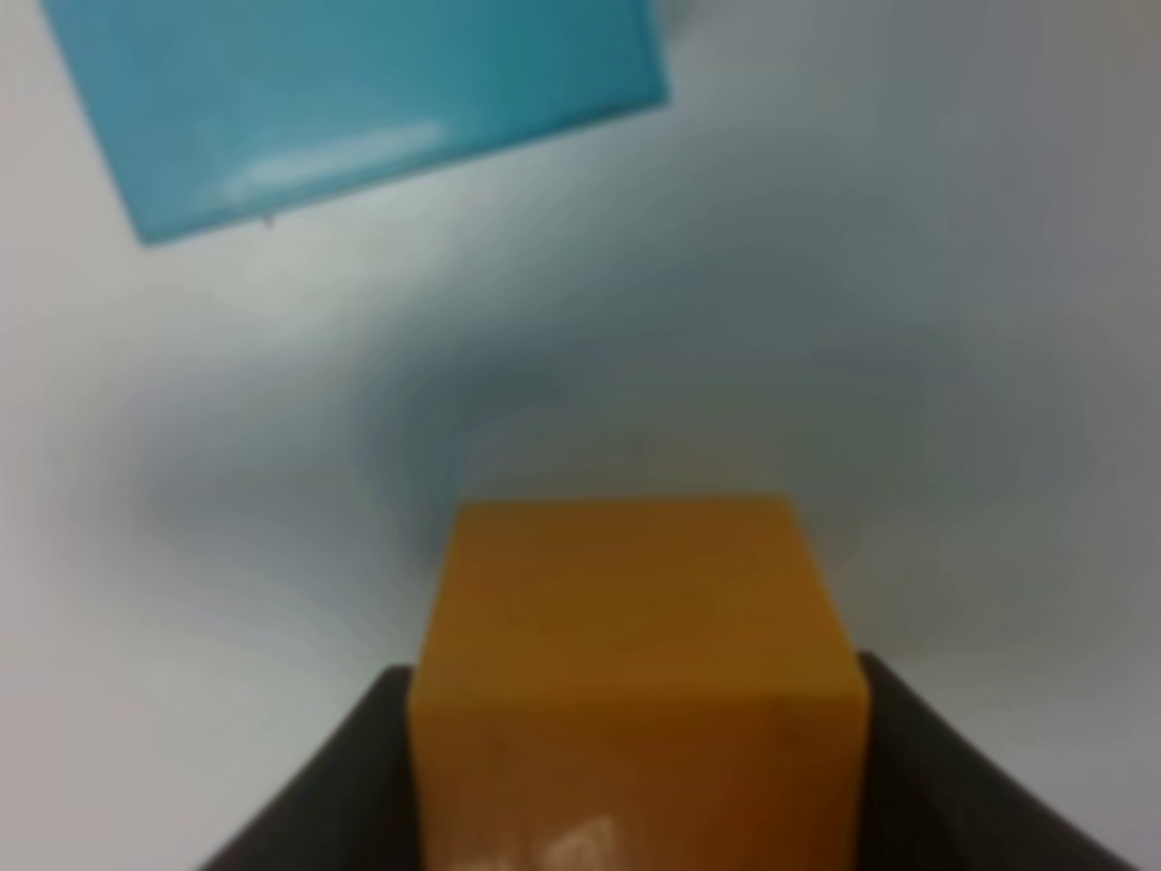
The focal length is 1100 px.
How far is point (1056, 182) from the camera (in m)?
0.130
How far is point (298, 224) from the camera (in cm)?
13.0
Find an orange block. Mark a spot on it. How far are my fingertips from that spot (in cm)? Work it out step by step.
Where the fingertips would meet: pixel (607, 712), depth ~ 12.0 cm
Orange block: pixel (639, 690), depth ~ 10.6 cm
Forward = object depth - fingertip depth = 10.6 - 12.0 = -1.4 cm
Right of the fingertips ~ 0.3 cm
Down from the fingertips ~ -0.6 cm
Straight-line distance = sqrt(forward**2 + right**2 + down**2) = sqrt((-1.4)**2 + 0.3**2 + (-0.6)**2) = 1.6 cm
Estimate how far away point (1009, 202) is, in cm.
13.1
